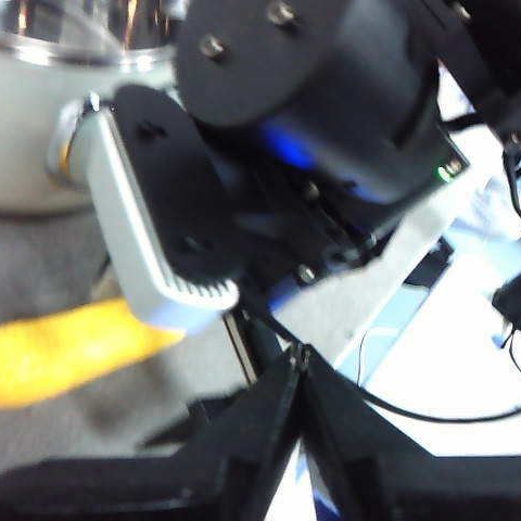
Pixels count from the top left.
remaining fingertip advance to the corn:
4.9 inches
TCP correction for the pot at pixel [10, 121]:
6.0 inches to the left; 1.9 inches up
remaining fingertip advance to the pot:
6.3 inches
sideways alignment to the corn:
5.2 inches to the left
